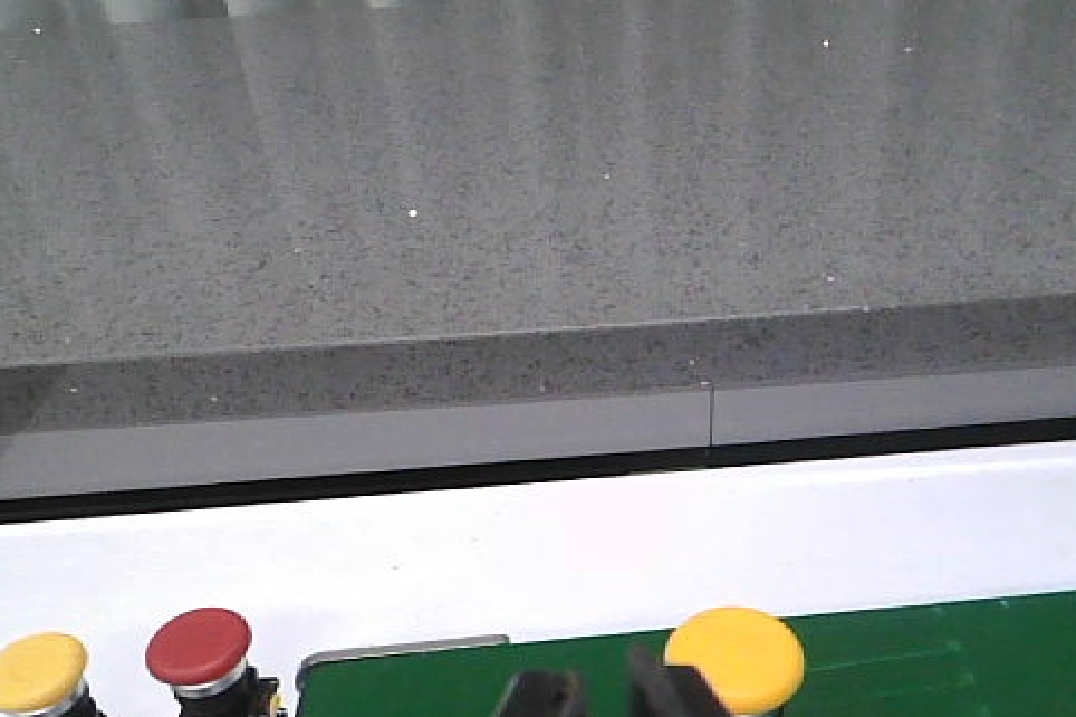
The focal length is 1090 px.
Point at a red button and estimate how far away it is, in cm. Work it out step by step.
Position in the image: (204, 642)
Endpoints: (148, 646), (248, 646)
Span in the image = 248 - 148 = 100 px
Real span ≈ 3.8 cm
Depth = focal length · real span / span in the image = 1090 · 3.8 / 100 = 41.4 cm
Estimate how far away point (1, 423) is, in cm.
56.7
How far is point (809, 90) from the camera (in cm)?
79.9
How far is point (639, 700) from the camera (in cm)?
11.3
